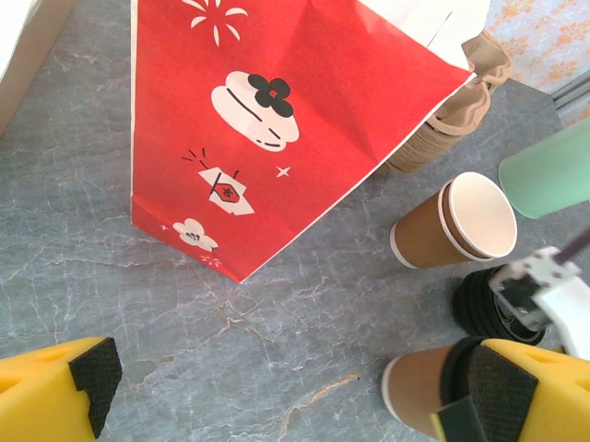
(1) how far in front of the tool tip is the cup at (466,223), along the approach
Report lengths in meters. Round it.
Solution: Approx. 0.23 m.
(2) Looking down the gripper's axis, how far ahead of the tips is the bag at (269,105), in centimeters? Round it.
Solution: Approx. 8 cm.
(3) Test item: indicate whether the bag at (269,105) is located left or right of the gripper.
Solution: From what I can see, left.
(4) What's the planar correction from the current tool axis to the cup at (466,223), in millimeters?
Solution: Shift 156 mm right and 73 mm down.
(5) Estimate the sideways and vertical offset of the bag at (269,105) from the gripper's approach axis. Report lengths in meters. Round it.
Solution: Move 0.01 m left and 0.05 m up.
